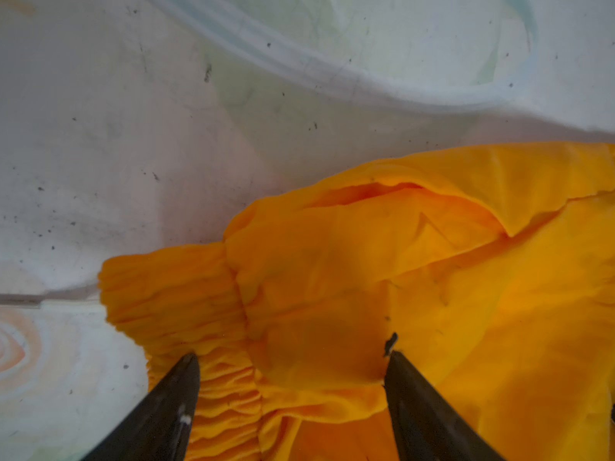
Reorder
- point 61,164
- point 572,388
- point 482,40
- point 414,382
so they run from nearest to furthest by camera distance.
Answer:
1. point 414,382
2. point 61,164
3. point 482,40
4. point 572,388

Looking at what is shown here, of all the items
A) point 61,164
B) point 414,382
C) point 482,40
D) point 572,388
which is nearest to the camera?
point 414,382

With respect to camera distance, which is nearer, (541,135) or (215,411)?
(215,411)

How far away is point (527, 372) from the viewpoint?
7.84 inches

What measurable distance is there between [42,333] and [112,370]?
3.5cm

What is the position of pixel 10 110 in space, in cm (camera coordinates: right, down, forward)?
(-12.0, -4.5, 9.6)

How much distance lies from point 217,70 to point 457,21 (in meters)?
0.154

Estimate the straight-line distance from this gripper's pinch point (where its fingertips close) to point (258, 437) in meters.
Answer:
0.036

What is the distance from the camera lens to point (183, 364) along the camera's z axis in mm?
85

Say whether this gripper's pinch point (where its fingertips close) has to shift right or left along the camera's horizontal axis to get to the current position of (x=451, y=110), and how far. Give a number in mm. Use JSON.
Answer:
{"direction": "right", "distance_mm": 101}

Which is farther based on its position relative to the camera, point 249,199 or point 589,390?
point 589,390

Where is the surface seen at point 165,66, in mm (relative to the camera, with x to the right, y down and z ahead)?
(-65, -70, 113)

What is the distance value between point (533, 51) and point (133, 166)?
273mm

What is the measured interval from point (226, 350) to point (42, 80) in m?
0.126

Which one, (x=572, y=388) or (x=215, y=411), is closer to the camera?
(x=215, y=411)

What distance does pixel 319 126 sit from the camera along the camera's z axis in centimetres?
14.4

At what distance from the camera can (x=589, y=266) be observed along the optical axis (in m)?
0.193

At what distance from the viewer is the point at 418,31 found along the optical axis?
0.157 metres

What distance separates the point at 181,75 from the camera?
0.116 meters

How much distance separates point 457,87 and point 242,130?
146mm

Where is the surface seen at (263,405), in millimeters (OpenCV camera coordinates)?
(-18, 65, 104)

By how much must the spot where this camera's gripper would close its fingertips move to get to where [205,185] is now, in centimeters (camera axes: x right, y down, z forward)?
(-4.6, -6.9, 3.2)

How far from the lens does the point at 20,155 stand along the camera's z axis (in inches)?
3.91

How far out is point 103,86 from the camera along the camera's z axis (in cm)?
10.6

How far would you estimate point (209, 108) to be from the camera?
0.122 meters

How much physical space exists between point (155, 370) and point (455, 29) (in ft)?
0.772

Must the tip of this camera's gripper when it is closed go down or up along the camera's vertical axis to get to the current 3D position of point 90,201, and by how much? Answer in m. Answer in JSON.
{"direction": "up", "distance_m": 0.060}
